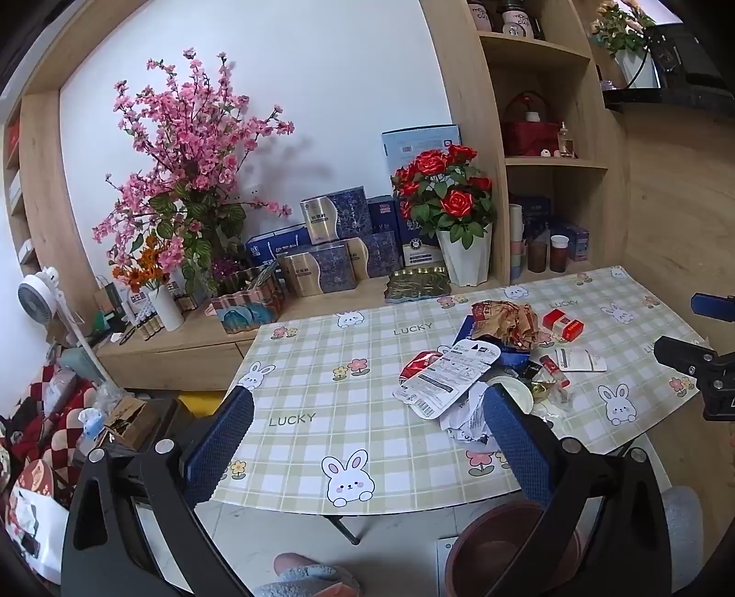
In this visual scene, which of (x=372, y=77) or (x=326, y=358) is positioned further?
(x=372, y=77)

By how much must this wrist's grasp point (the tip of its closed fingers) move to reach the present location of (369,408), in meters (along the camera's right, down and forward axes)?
(0.008, 0.149, 0.353)

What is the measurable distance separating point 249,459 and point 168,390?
973 millimetres

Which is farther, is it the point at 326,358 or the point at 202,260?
the point at 202,260

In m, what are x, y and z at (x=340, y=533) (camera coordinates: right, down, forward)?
(-0.075, 0.688, 0.645)

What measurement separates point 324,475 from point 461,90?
3.453 ft

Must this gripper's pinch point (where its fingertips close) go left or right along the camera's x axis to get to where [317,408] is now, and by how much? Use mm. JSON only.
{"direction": "left", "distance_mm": 91}

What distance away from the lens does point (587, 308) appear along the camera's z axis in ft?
1.854

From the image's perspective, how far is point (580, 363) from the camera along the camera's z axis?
0.419 metres

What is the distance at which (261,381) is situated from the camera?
0.599 m

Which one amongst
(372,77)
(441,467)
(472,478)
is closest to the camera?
(472,478)

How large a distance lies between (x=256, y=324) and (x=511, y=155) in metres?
1.064

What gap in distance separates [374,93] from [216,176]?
639 millimetres

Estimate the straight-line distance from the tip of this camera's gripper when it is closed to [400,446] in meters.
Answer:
0.333

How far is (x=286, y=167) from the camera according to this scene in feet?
3.198

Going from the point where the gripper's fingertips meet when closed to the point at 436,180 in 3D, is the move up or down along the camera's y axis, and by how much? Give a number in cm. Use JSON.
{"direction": "up", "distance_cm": 34.7}

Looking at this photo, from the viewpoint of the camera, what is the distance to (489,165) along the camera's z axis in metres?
0.672

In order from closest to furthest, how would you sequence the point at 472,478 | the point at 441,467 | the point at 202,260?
the point at 472,478, the point at 441,467, the point at 202,260

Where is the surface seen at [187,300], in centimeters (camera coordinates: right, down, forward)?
(-83.7, -2.2, 114.0)

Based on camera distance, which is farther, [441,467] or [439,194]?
[439,194]

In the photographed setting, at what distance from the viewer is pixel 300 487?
360mm

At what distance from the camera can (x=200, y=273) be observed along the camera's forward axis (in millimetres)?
1025

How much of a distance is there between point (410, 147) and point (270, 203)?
0.539 m

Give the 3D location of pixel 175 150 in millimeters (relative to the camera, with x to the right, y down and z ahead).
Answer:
(-632, -515, 679)

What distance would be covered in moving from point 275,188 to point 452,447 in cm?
105.2

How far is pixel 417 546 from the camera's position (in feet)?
1.877

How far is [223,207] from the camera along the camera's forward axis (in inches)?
36.52
